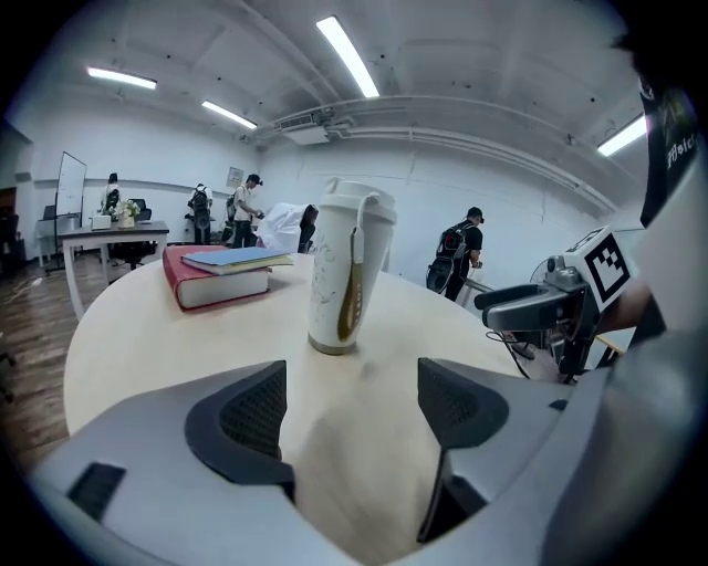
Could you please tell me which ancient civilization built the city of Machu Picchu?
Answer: Machu Picchu was built by the Inca civilization.
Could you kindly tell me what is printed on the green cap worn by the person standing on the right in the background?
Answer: The cap is black, not green.
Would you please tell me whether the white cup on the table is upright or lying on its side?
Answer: It is upright.
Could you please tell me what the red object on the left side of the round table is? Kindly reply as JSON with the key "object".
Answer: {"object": "book"}
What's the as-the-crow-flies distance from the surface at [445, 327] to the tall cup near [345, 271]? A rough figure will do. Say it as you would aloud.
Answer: thirty-one centimetres
